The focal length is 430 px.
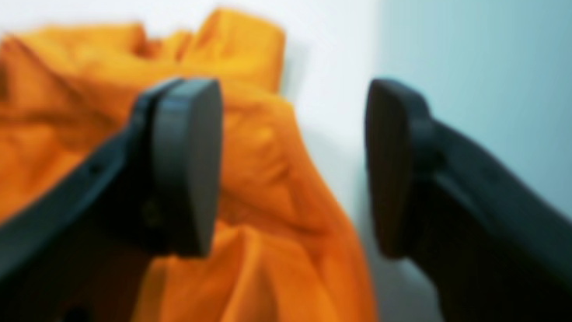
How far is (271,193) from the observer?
0.20 meters

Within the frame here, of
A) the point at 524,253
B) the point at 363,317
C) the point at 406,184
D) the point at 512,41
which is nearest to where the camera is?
the point at 524,253

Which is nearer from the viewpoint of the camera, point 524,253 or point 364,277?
point 524,253

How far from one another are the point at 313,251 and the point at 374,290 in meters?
0.03

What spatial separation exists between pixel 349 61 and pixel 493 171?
0.625 feet

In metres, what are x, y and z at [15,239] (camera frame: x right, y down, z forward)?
(-0.040, 0.011, 0.063)

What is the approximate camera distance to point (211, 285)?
0.623 feet

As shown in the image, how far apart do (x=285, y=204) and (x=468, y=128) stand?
0.12 m

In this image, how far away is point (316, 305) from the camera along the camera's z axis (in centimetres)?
18.9

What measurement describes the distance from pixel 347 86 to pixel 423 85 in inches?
1.78

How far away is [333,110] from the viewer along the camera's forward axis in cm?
24.3

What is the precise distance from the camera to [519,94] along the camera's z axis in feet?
0.81

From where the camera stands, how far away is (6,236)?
0.06 meters

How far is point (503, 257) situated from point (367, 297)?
13.6 cm

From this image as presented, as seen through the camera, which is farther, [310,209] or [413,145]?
[310,209]

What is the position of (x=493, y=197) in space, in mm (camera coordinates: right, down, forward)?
(33, 6, 69)

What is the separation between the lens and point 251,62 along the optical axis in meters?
0.23

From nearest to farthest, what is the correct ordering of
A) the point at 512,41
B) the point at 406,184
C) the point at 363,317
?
the point at 406,184
the point at 363,317
the point at 512,41

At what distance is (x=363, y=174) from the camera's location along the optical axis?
0.752 ft

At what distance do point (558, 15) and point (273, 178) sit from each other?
22.1 cm

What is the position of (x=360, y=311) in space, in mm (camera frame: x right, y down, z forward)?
(32, 64, 188)

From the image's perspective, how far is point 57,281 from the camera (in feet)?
0.21
